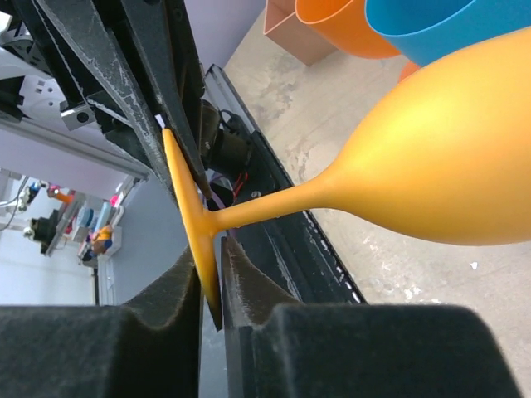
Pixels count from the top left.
Compared with panning left, does panning the camera right carry more or less chance of the blue cup at [438, 28] blocking the middle of the view?

more

Which direction word would mislead someone about where the orange cup at [335, 16] is relative to the blue cup at [438, 28], right or left?

right

